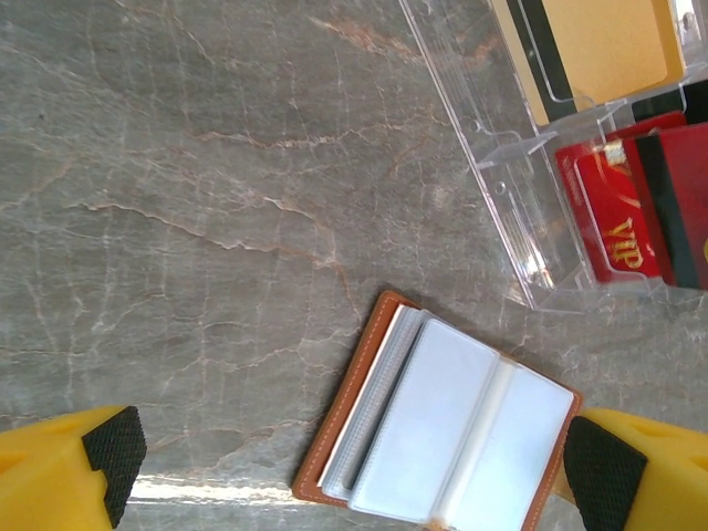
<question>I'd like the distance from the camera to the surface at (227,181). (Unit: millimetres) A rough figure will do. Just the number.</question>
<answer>173</answer>
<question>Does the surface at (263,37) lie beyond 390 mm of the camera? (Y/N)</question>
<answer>N</answer>
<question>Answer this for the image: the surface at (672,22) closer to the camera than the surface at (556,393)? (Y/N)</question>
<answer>Y</answer>
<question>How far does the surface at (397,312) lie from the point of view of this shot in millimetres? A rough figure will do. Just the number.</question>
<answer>209</answer>
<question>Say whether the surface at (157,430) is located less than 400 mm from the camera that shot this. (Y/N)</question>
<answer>Y</answer>
